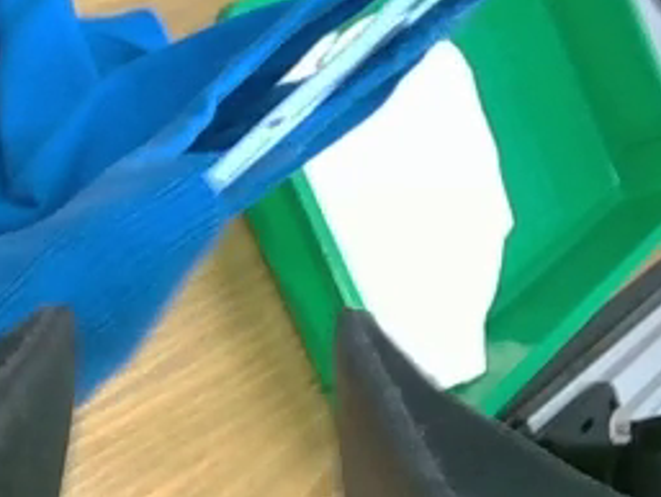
(1) Which has the larger distance to the camera, the spot at pixel (469, 222) or the spot at pixel (304, 284)?
Solution: The spot at pixel (469, 222) is the farther one.
(2) What distance is the spot at pixel (631, 374) from the camera at?
Solution: I'd say 75.3 centimetres.
(3) How far back from the lens is the spot at pixel (230, 258)?
Solution: Roughly 51.3 centimetres from the viewpoint.
